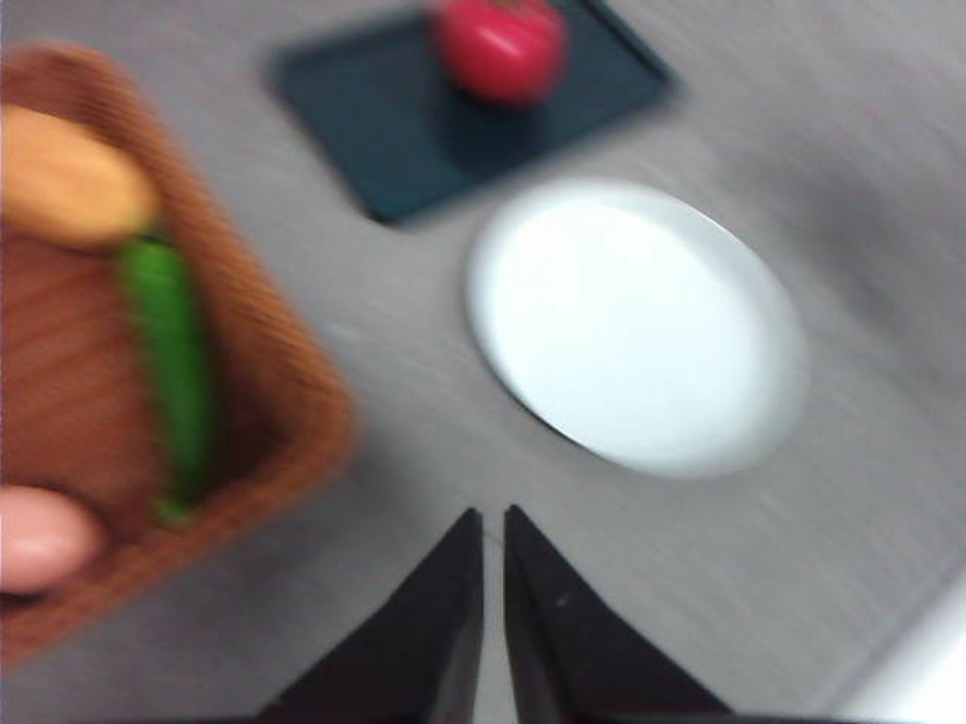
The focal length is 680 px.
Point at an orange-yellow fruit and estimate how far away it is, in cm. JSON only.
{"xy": [68, 184], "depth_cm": 34.0}
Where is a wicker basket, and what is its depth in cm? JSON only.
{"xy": [287, 408], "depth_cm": 32.8}
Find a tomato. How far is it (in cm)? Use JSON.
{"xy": [501, 46], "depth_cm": 44.9}
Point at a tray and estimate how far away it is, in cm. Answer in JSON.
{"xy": [408, 128], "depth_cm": 47.2}
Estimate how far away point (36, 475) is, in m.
0.329
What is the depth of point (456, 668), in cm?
8.9
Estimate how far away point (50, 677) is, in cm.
29.8
